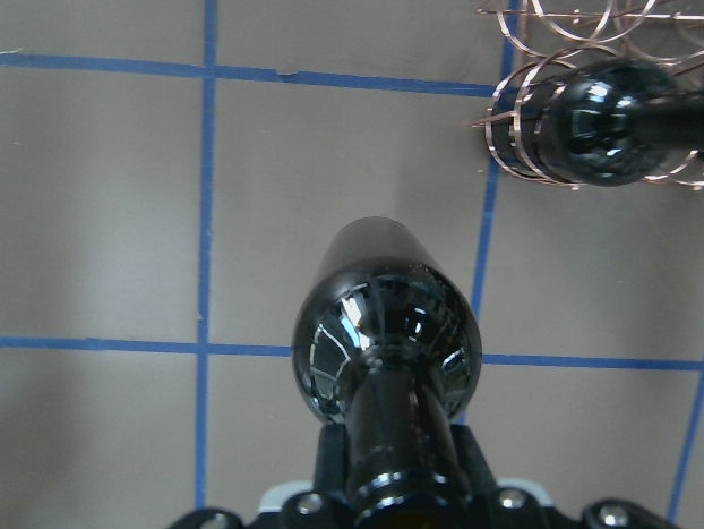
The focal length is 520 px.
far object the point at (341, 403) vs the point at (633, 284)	the point at (633, 284)
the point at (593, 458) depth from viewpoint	537mm
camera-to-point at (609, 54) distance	444mm
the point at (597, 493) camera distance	548mm
